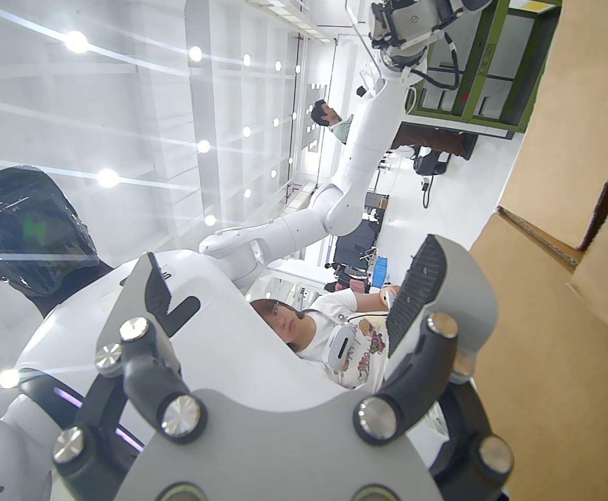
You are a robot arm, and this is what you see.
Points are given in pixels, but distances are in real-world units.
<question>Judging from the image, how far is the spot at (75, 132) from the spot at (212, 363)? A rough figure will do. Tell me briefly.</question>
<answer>approx 4.5 metres</answer>
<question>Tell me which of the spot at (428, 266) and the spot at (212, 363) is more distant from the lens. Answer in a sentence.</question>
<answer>The spot at (212, 363) is the more distant one.</answer>
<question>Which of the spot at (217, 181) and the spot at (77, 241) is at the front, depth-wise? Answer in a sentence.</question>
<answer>It looks like the spot at (77, 241) is nearer.</answer>
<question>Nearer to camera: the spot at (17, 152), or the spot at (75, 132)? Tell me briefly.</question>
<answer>the spot at (17, 152)</answer>
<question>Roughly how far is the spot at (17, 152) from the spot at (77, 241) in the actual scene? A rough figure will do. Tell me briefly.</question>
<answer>Approximately 3.9 metres.</answer>
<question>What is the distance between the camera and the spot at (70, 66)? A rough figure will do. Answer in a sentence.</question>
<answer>Its depth is about 2.8 metres.</answer>
